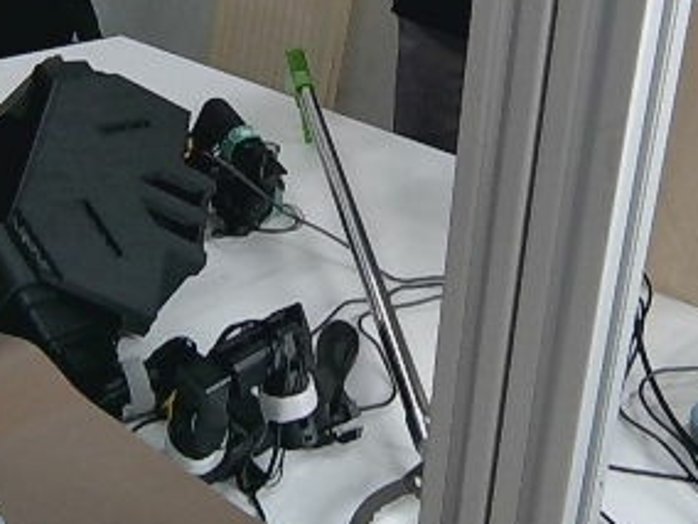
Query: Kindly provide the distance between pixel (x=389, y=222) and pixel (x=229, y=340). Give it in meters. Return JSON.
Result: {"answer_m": 0.474}
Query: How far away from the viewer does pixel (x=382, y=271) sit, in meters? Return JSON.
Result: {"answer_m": 1.048}
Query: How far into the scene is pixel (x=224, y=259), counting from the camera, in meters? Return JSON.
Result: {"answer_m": 1.061}
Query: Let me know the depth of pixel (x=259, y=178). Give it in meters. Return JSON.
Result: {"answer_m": 1.071}
